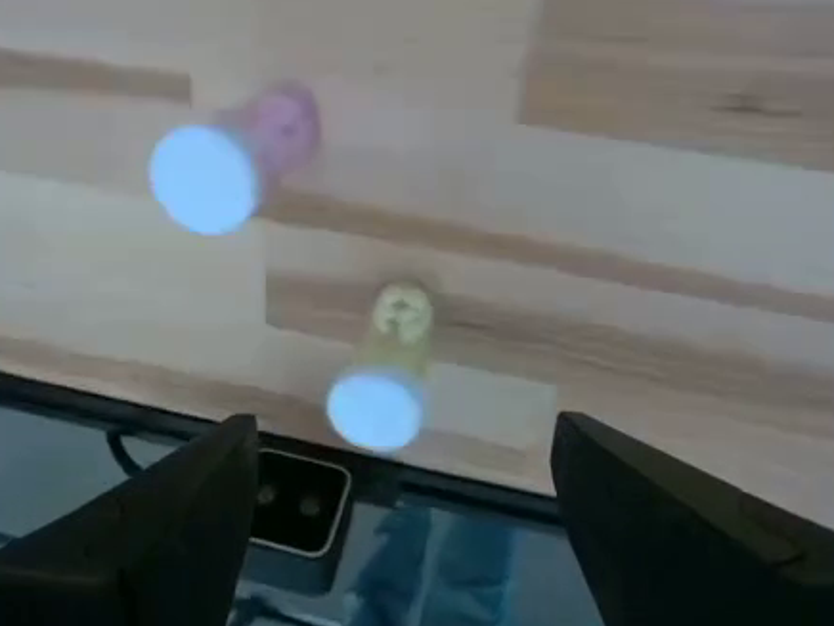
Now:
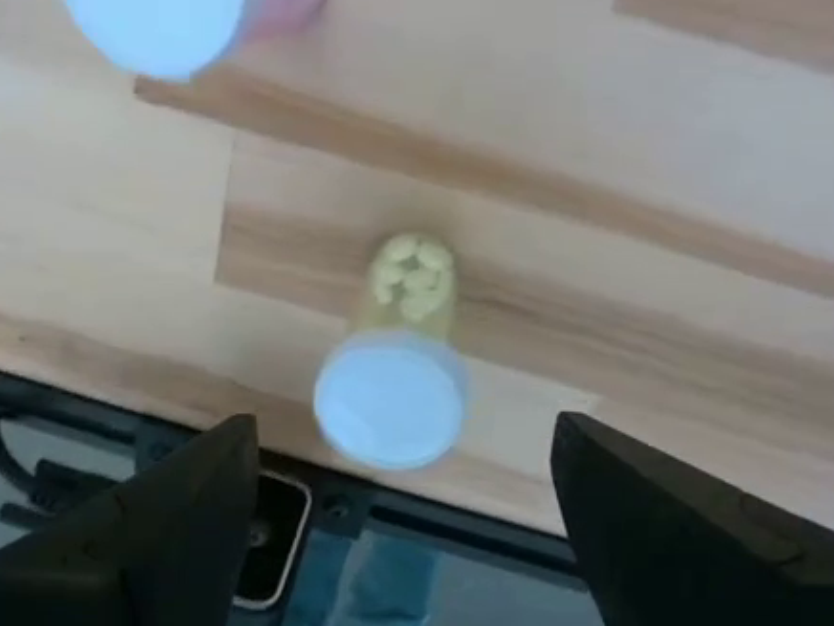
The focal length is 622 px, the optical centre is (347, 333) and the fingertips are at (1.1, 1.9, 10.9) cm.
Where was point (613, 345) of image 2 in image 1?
[557, 349]
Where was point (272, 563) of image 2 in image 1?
[323, 526]
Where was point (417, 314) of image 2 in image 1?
[408, 339]
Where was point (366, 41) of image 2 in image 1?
[353, 161]
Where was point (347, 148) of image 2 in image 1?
[351, 229]
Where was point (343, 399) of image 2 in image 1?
[345, 404]
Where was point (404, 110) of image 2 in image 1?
[385, 203]
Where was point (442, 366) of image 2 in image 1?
[402, 378]
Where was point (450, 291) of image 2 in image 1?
[429, 322]
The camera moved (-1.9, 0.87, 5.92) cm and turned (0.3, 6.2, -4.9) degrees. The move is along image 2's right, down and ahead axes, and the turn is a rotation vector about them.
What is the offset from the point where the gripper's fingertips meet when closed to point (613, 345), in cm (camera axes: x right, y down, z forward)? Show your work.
In image 1: (557, 349)
Lens distortion: small
With the camera's turn undone = (557, 349) rotated by (-0.3, -6.2, 4.9) degrees = (482, 366)
Parallax in x = 482 - 613 = -131 px
Pixels from centre = 482 - 347 = 135 px
Depth = (focal length × move right - pixels from centre × move ahead) / parallax = (622 × (-1.9) - 135 × 5.92) / (-131) = (-1181.8 - 799.2) / (-131) = -1981 / (-131) = 15.1 cm
Right of the camera = (x - centre x) × depth / focal length = (613 - 347) × 15.1 / 622 = 6.5 cm
Down from the camera = (y - centre y) × depth / focal length = (345 - 333) × 15.1 / 622 = 0.3 cm
Offset = (right, down, depth) - fingertips = (6.5, 0.3, 15.1) - (1.1, 1.9, 10.9) = (5.4, -1.6, 4.2) cm
Is that point where the fingertips would close? no
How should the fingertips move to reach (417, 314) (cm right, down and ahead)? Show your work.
In image 1: (408, 339)
Lens distortion: small
With the camera's turn undone = (408, 339) rotated by (-0.3, -6.2, 4.9) degrees = (340, 345)
Parallax in x = 340 - 417 = -77 px
Pixels from centre = 340 - 347 = -7 px
Depth = (focal length × move right - pixels from centre × move ahead) / parallax = (622 × (-1.9) - (-7) × 5.92) / (-77) = (-1181.8 - (-41.44)) / (-77) = -1140.36 / (-77) = 14.8 cm
Right of the camera = (x - centre x) × depth / focal length = (417 - 347) × 14.8 / 622 = 1.7 cm
Down from the camera = (y - centre y) × depth / focal length = (314 - 333) × 14.8 / 622 = -0.5 cm
Offset = (right, down, depth) - fingertips = (1.7, -0.5, 14.8) - (1.1, 1.9, 10.9) = (0.6, -2.4, 3.9) cm
Is that point where the fingertips would close? no
